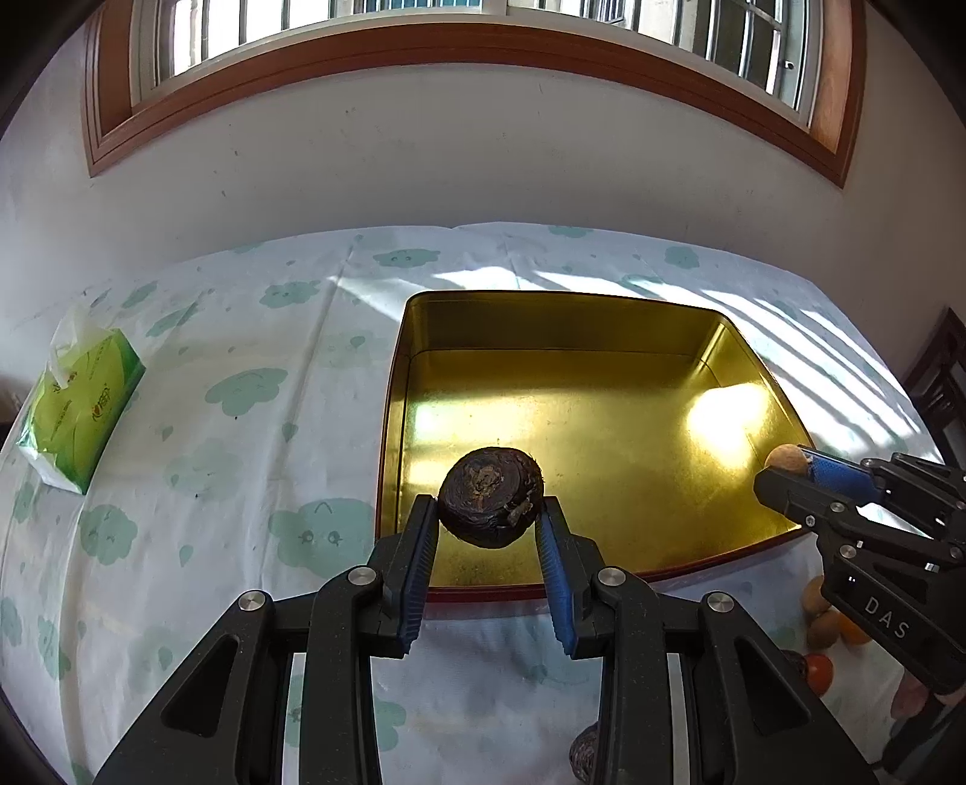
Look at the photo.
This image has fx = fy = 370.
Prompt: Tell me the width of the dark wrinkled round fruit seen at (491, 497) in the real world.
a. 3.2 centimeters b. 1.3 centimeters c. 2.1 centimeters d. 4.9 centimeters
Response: a.

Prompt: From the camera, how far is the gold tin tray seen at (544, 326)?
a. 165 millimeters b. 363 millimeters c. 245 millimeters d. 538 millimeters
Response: c.

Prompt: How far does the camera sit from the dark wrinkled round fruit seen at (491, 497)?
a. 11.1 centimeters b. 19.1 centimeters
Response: a.

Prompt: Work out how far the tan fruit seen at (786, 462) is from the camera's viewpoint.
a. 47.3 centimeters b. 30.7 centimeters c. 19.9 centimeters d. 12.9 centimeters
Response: d.

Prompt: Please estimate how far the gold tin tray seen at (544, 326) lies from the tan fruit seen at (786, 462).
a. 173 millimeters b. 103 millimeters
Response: a.

